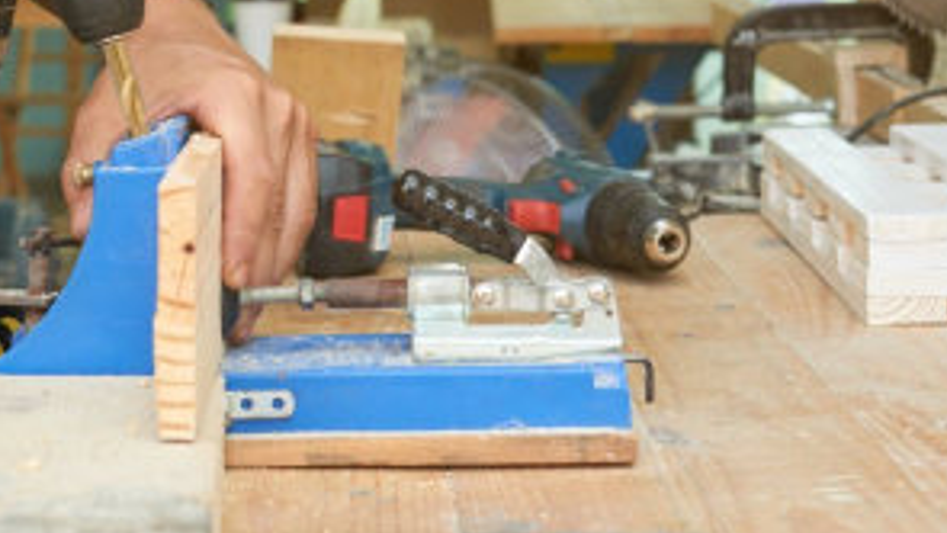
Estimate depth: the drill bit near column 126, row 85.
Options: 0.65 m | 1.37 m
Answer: 1.37 m
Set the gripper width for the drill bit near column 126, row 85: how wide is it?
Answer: 0.01 m
